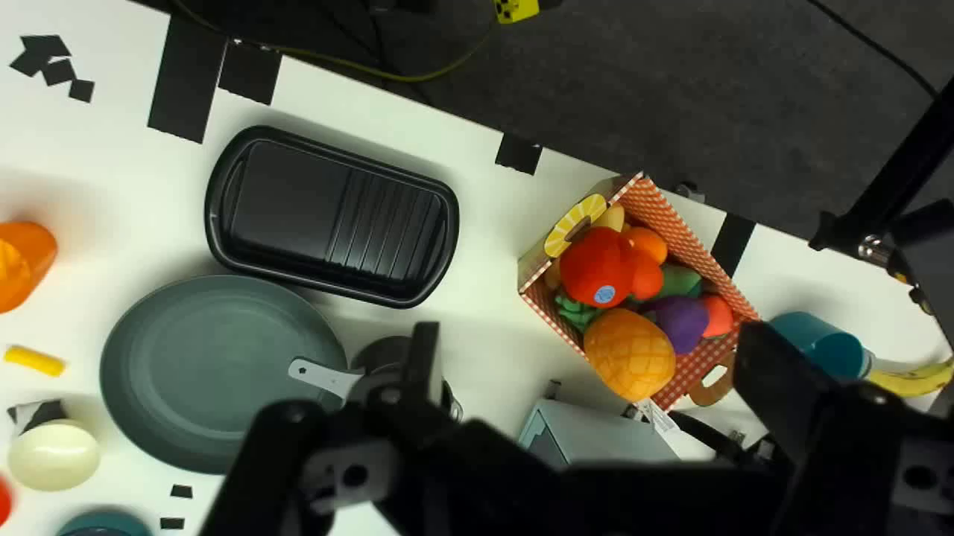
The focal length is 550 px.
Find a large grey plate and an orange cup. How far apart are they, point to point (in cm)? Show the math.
Large grey plate: pixel (206, 341), depth ≈ 61.3 cm
Orange cup: pixel (27, 243), depth ≈ 50.7 cm
Difference across the image ≈ 15.4 cm
Depth difference = 61.3 - 50.7 = 10.6 cm
Straight-line distance = √(difference across the image² + depth difference²) = √(15.4² + 10.6²) = 18.7 cm
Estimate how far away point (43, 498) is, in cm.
64.0
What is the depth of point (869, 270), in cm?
81.5
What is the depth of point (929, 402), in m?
0.93
